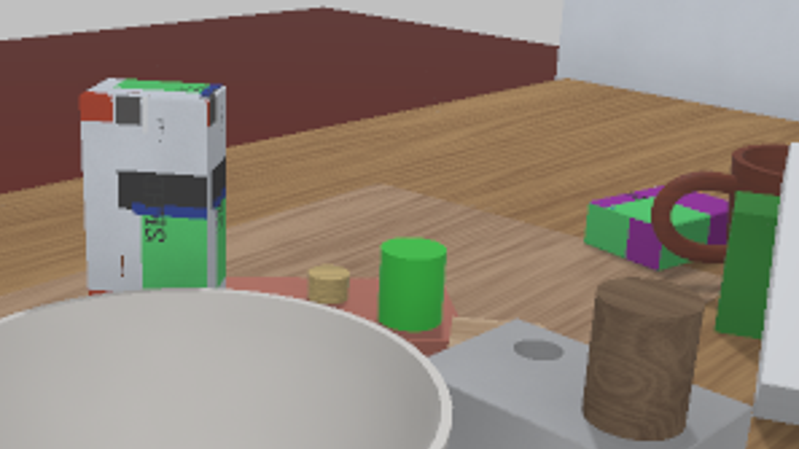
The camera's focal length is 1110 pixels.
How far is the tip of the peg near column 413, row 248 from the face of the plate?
1.3 in

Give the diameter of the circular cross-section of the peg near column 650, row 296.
1.1 in

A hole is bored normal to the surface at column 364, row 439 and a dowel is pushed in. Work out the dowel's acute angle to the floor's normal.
63 deg

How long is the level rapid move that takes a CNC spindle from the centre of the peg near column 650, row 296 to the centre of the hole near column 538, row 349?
1.8 in

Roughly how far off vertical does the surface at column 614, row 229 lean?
0 deg

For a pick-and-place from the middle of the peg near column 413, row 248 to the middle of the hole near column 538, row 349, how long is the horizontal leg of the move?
4.8 in

